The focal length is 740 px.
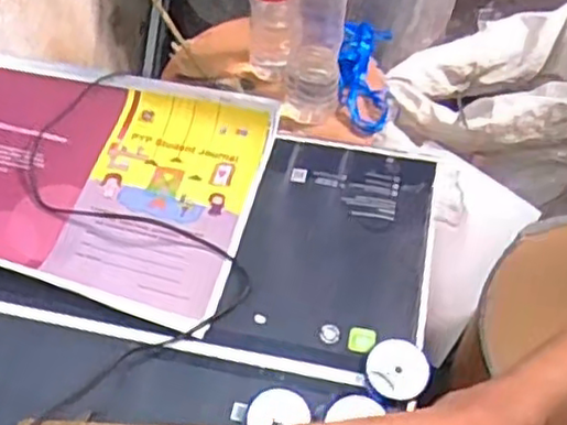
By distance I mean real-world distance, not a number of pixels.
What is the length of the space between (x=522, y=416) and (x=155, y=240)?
0.57 metres

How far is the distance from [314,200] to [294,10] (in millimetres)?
365

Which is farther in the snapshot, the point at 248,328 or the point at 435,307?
the point at 435,307

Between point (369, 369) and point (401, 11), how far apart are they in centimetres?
87.3

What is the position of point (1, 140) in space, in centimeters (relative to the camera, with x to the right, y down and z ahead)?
(-34.6, -8.8, 89.8)

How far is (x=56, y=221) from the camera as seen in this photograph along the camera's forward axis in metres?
0.82

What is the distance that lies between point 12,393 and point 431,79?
3.207 ft

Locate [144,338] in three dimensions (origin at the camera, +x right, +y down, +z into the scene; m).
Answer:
(-0.142, 0.129, 0.758)

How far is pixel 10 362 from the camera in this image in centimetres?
75.0

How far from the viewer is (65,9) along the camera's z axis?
47.92 inches

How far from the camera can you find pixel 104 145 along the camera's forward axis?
893 millimetres

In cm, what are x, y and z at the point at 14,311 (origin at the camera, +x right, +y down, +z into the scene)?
(-28.4, 10.4, 78.1)

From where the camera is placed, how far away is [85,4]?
1280 mm

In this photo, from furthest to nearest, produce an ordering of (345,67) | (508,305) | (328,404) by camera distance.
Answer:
(345,67) → (508,305) → (328,404)

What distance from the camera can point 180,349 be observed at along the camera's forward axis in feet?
2.47

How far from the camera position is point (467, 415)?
0.31 m

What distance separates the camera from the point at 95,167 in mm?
875

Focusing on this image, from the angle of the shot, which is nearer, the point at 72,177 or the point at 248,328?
the point at 248,328

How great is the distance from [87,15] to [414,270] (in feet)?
2.67

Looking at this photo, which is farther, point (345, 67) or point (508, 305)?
point (345, 67)

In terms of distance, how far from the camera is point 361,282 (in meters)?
0.79

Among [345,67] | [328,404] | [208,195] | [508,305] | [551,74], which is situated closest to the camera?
[328,404]

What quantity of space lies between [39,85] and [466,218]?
0.68m
